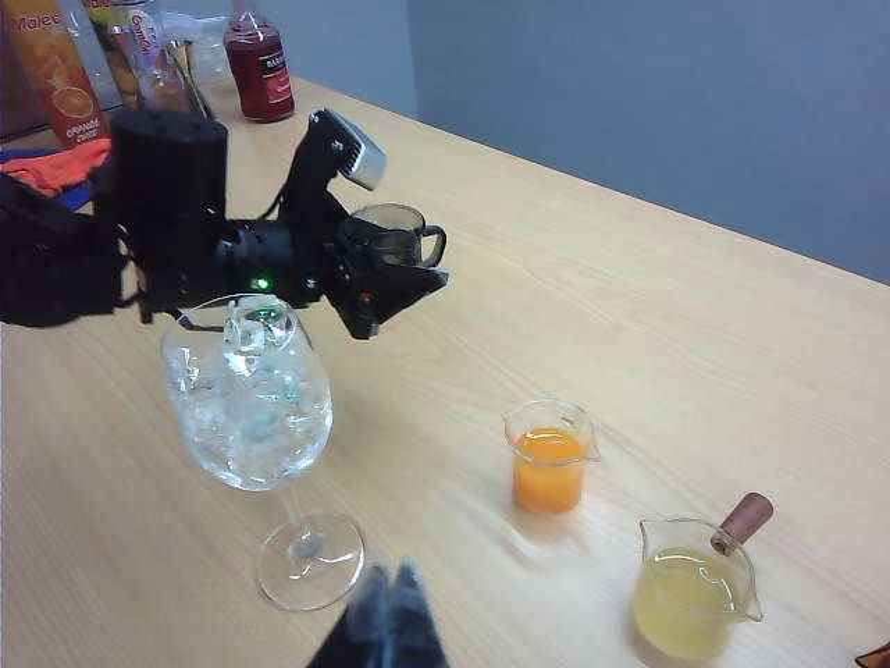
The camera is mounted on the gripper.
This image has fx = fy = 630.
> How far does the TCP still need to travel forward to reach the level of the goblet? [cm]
Around 18.0 centimetres.
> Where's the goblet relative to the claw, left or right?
Left.
